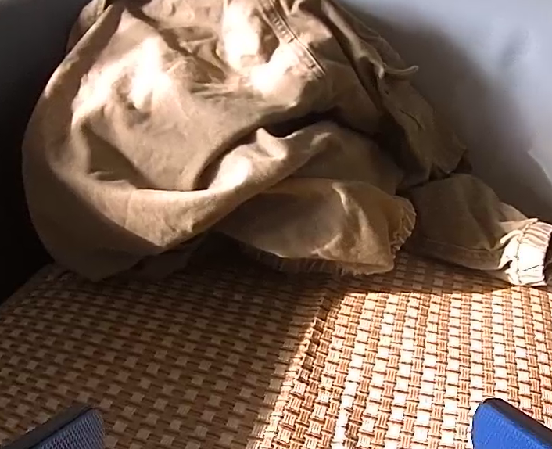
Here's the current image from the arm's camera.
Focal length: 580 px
What is the direct line distance between the crumpled khaki trousers seen at x=235, y=129 and the woven mat seen at x=424, y=332? Answer in a sentence. Answer: I'd say 22.1 cm.
What is the direct line distance between the surface at x=198, y=310 and the surface at x=426, y=148? Answer in a sentence. Answer: I'd say 28.2 cm.
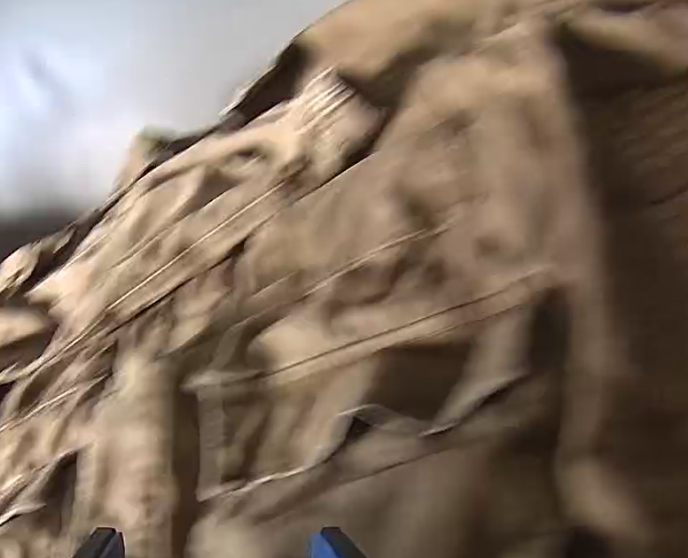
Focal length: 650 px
What is the direct line distance between the surface at x=464, y=306 and the jacket seen at x=381, y=305? Answer in a sentence. Answer: I'd say 4.3 cm.
What is the direct line distance between the surface at x=30, y=237 and the surface at x=187, y=279? Answer in a sentence. Answer: I'd say 53.9 cm.
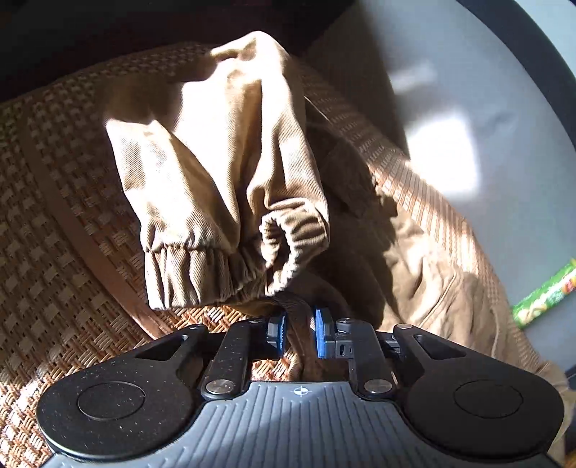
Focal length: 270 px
What is the direct line distance between the surface at x=198, y=237 and the surface at x=489, y=174? Answer in a sentence. Answer: I'd say 55.5 cm.
What is the direct line distance between the surface at x=328, y=414 and the surface at x=187, y=241? Answer in a sentence. Answer: I'd say 7.9 cm.
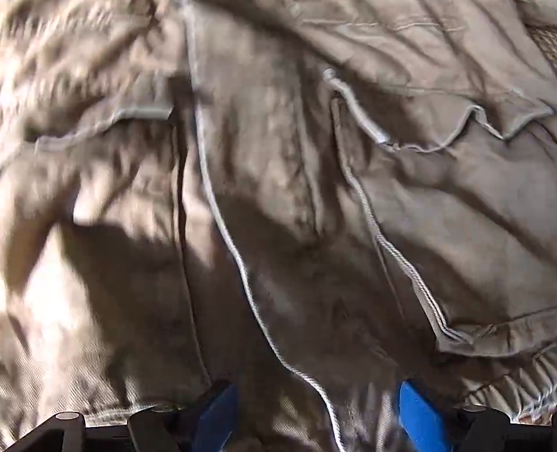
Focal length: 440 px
What is the direct line distance between the surface at x=498, y=276 and the jacket seen at x=81, y=193? Answer in a sentence. Answer: I'd say 22.7 cm.
What is the direct line distance between the surface at x=299, y=281 and the surface at x=48, y=56? Answer in a sentence. Answer: I'd say 20.6 cm.
